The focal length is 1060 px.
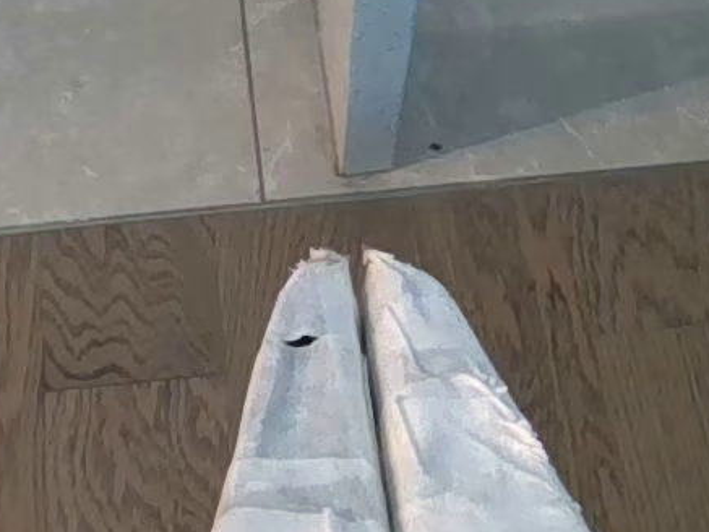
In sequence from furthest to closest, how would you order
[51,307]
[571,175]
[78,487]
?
1. [571,175]
2. [51,307]
3. [78,487]

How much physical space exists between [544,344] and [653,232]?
0.421 feet

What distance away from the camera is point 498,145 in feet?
2.782

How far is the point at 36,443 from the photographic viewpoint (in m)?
0.713

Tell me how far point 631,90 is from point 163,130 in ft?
1.234

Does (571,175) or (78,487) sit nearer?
(78,487)

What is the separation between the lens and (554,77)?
0.882 metres

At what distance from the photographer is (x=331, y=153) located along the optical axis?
2.747ft

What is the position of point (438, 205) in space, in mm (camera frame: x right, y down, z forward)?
(61, -44, 820)

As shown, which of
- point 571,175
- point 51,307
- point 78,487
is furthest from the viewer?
point 571,175

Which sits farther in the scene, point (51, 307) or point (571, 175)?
point (571, 175)

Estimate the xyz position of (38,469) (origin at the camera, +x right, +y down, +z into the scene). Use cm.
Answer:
(-22.0, 14.1, 70.5)

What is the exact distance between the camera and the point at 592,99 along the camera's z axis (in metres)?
0.873

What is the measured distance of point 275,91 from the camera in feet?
2.832

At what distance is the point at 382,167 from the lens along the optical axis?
2.703ft

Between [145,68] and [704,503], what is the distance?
539mm

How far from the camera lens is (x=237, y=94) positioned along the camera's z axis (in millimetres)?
860

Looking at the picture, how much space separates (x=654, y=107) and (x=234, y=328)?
38.2 cm

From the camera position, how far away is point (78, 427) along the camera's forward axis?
72.1cm

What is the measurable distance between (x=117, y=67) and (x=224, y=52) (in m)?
0.089

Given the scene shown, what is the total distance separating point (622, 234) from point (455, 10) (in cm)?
24.1

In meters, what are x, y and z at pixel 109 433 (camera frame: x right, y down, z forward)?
(-0.173, 0.118, 0.720)
